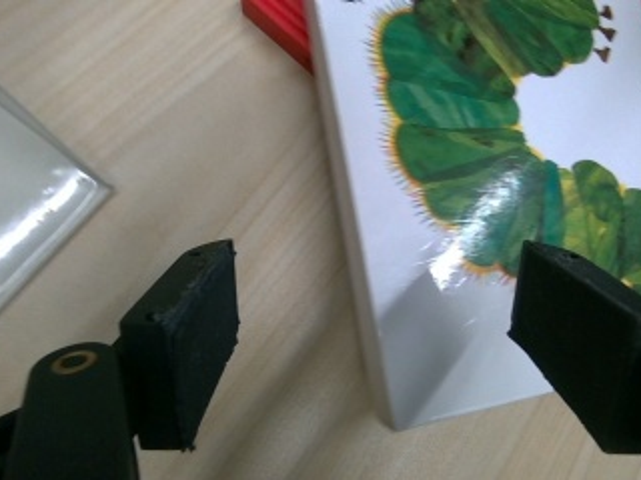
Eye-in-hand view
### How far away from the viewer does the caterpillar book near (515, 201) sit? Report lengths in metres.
Around 0.130 m.

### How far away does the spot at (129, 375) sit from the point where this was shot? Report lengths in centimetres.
Around 6.8 cm.

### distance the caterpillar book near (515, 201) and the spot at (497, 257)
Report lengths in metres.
Around 0.019 m.

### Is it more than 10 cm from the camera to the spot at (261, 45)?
Yes.

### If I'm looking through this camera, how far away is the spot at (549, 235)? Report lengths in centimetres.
Around 13.0 cm.

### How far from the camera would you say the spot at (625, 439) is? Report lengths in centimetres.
Around 6.8 cm.

